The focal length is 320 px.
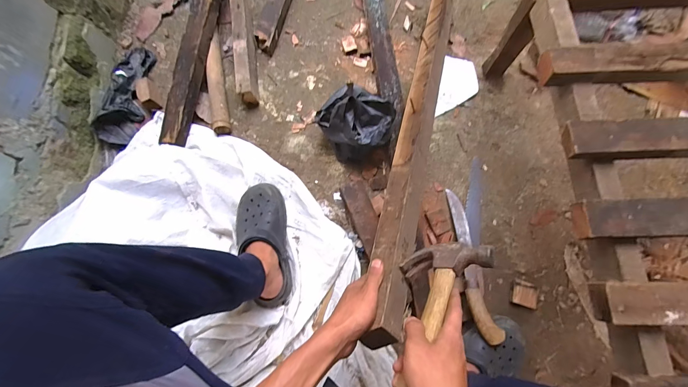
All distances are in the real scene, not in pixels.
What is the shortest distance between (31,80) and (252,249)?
66.1 cm

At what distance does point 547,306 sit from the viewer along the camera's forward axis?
2.464 feet

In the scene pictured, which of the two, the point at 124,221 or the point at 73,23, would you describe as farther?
the point at 73,23

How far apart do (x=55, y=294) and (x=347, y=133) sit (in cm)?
60.3

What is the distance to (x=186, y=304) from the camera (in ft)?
1.35

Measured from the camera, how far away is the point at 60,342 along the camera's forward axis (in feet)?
0.90

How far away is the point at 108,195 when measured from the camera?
2.238 ft

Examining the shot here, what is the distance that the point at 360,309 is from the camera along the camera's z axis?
40.7 cm

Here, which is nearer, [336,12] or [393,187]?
[393,187]

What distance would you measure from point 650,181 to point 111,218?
4.226 feet

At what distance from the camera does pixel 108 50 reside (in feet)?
3.05

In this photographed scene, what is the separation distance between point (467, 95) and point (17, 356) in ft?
3.16

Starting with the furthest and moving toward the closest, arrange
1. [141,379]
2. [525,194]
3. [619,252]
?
[525,194]
[619,252]
[141,379]

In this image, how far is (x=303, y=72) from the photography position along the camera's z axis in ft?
3.04

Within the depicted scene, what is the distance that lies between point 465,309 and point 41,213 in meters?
0.96

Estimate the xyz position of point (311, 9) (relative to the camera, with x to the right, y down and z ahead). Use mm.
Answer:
(-103, -580, 992)

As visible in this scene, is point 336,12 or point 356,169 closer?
point 356,169

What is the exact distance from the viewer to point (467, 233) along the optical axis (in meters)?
0.78

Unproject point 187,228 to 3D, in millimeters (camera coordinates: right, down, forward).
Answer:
(-357, 81, 719)

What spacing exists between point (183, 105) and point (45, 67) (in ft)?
1.06

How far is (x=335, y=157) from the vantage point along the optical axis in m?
0.85

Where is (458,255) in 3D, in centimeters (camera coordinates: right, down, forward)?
(16.0, 8.7, 44.2)

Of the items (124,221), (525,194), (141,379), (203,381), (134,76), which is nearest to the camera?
(141,379)
